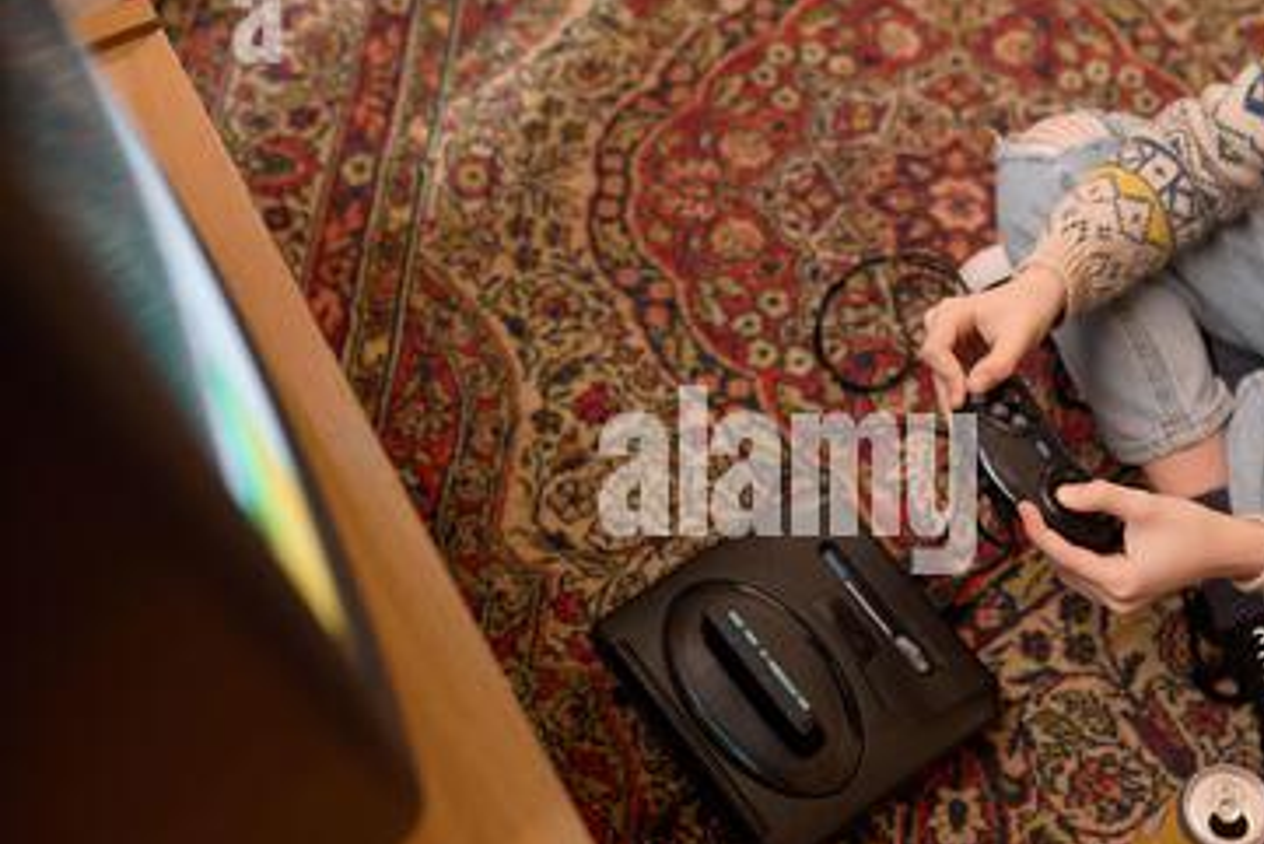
Checking: how far is the retro game console located at 800,681 from my camera right now?
A: 4.78m
B: 2.75m
C: 0.91m
D: 1.58m
D

Before I pick it up, is the retro game console located at 800,681 wider than 0.1m?
A: Yes
B: No
A

How long is the black game controller located at 1034,464 from one end to the other?
A: 0.14m
B: 0.09m
A

Judging from the image, how far is the black game controller located at 1034,464 from the aluminum drink can located at 1202,831?
A: 0.07m
B: 0.18m
C: 0.29m
D: 0.11m
C

Depth reading at the aluminum drink can located at 1202,831?
A: 0.89m
B: 1.54m
C: 2.66m
B

